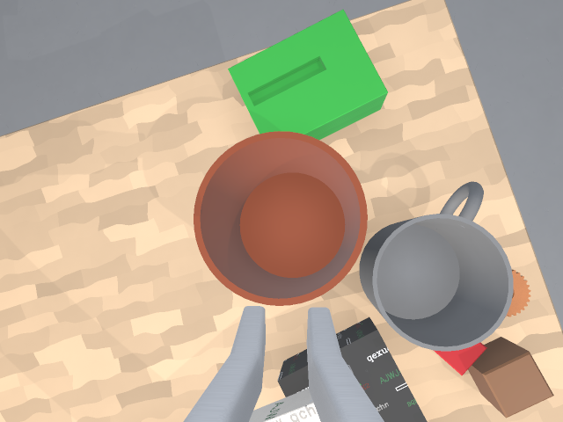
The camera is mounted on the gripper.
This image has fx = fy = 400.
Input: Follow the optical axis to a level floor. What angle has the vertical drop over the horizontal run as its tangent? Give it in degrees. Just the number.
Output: 83
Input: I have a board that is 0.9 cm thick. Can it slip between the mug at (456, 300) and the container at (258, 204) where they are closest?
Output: yes
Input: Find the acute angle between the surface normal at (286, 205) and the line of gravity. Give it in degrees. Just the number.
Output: 0
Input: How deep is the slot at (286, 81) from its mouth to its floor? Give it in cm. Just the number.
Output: 0.9
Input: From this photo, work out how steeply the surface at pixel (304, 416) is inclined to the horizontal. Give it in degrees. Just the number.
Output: 15
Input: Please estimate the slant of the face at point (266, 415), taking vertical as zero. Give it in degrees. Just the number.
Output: 0
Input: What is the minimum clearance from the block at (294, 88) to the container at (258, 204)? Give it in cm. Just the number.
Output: 0.6
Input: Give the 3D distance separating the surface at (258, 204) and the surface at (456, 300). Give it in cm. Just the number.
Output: 19.6
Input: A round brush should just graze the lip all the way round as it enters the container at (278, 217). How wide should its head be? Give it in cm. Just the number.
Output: 10.6
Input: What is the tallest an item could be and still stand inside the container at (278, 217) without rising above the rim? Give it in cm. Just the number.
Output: 11.6
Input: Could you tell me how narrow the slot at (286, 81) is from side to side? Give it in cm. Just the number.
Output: 1.4
